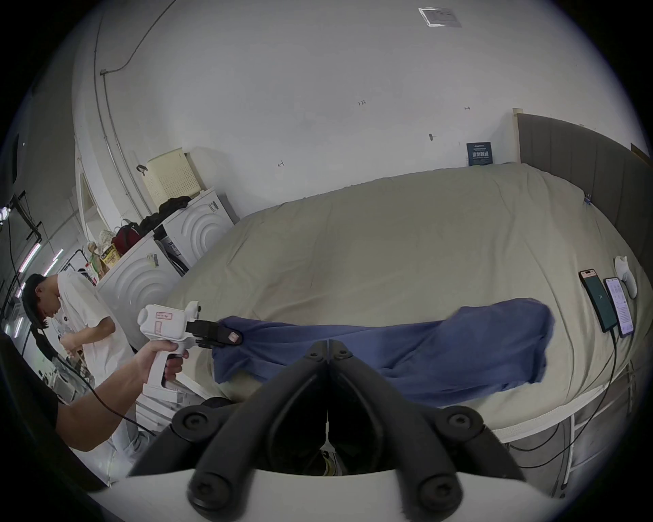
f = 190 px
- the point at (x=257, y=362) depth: 0.344 m
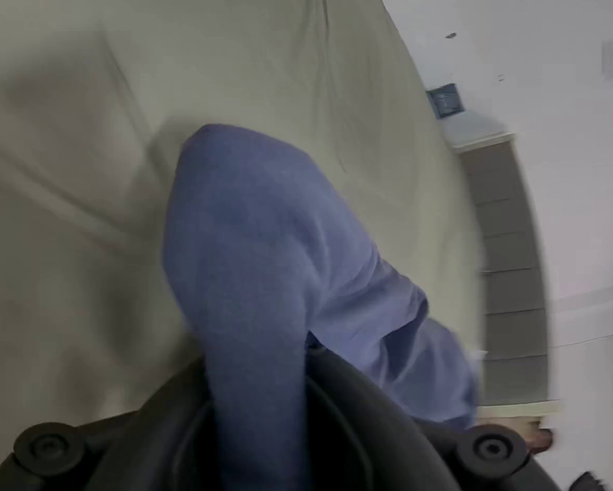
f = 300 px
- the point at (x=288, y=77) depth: 0.219 m
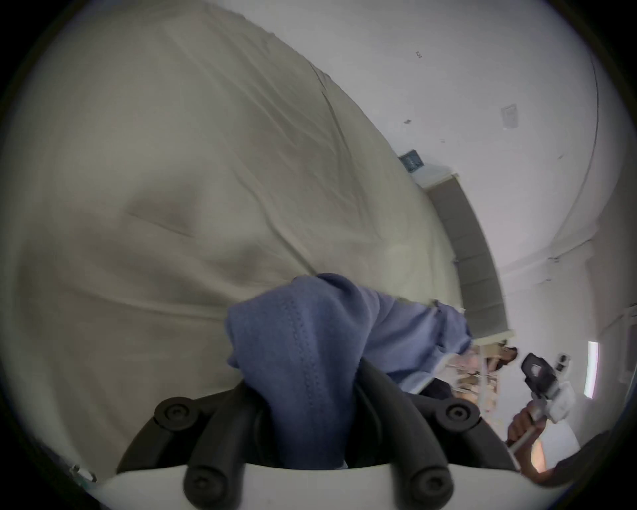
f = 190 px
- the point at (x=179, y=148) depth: 0.097 m
